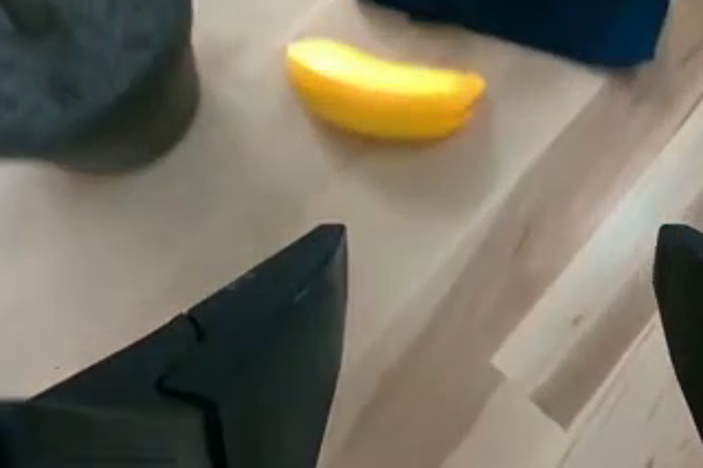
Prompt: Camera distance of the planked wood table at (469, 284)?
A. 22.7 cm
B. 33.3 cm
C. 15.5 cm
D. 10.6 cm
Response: B

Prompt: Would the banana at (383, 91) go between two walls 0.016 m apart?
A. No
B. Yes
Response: A

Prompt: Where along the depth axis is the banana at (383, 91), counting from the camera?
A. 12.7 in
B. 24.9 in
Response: A

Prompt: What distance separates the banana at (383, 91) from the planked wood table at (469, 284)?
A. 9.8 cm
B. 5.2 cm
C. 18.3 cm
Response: A

